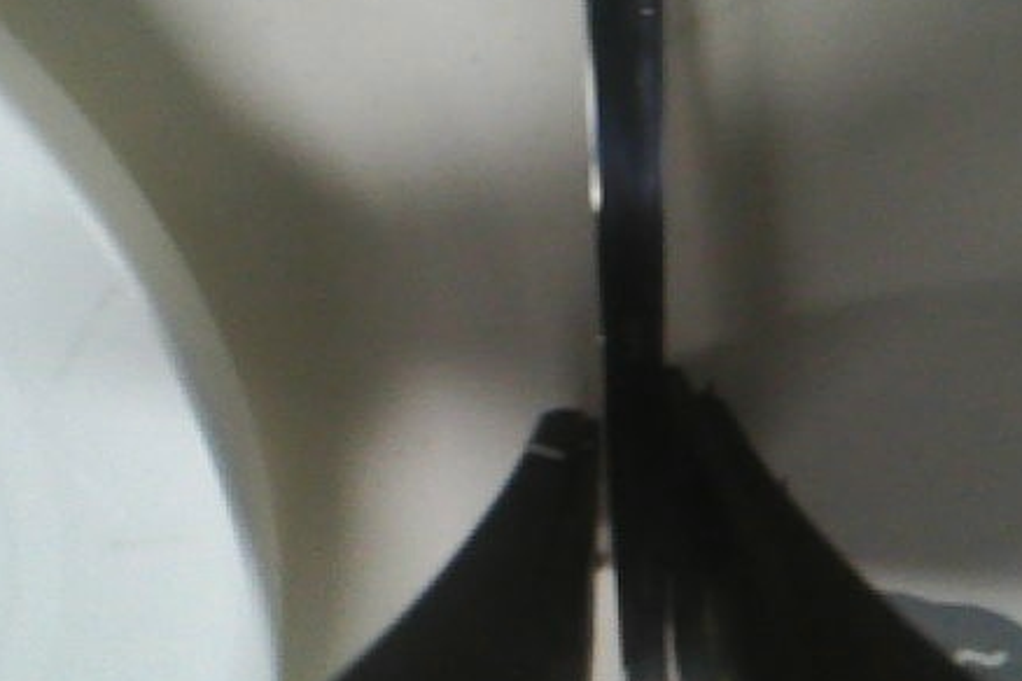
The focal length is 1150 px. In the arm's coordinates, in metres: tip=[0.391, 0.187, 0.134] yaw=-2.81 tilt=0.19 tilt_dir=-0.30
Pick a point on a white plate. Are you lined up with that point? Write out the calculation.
White plate: pixel (78, 593)
Going straight down, the gripper lands at: (655, 467)
Offset right in the image ≈ -0.071 m
Offset up in the image ≈ -0.023 m
Image right, in the arm's axes = (cos(yaw), sin(yaw)) = (cos(-2.81), sin(-2.81)) = (-0.946, -0.326)
Image up, in the arm's axes = (-sin(yaw), cos(yaw)) = (0.326, -0.946)
Move = offset right × image right + offset up × image up = -0.071 × (-0.946, -0.326) + (-0.023) × (0.326, -0.946) = (0.060, 0.045) m
Goal = tip + move = (0.391, 0.187) + (0.060, 0.045) = (0.451, 0.232) m
Distance to move = √(0.060² + 0.045²) = 0.075 m
Lined up (within 0.02 m)? 0.075 ≥ 0.02, so no
